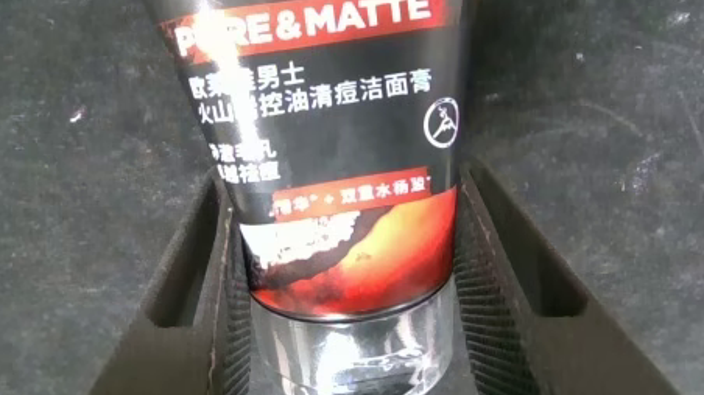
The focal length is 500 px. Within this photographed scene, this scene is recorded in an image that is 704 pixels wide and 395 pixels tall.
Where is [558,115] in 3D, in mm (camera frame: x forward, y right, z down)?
(131, 51, -21)

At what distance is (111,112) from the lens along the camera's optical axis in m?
0.110

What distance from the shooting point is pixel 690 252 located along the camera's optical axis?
0.545 feet

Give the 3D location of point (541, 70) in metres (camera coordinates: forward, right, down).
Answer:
(0.123, 0.045, -0.030)

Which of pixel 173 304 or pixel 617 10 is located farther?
pixel 617 10

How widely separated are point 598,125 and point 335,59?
0.085 metres

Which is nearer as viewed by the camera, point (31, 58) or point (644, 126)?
point (31, 58)

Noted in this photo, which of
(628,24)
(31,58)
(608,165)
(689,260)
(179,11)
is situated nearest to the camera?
(179,11)

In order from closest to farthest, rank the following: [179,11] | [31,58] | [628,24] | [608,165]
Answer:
[179,11], [31,58], [628,24], [608,165]

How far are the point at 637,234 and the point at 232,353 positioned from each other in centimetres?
12.9

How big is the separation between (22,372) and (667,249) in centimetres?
20.2

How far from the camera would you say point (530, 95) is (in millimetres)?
126

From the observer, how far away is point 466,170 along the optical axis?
0.109 metres

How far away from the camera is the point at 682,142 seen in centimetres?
14.2

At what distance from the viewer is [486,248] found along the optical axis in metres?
0.092

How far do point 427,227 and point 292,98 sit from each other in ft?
0.119

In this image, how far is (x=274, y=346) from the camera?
10.7cm

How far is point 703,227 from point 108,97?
0.171m

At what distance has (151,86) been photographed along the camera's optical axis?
0.109 m

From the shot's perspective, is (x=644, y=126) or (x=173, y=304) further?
(x=644, y=126)

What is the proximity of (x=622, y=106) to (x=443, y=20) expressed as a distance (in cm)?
7.3

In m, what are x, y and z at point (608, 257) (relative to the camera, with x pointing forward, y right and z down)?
(0.161, 0.077, 0.018)

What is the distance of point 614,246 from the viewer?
0.523ft
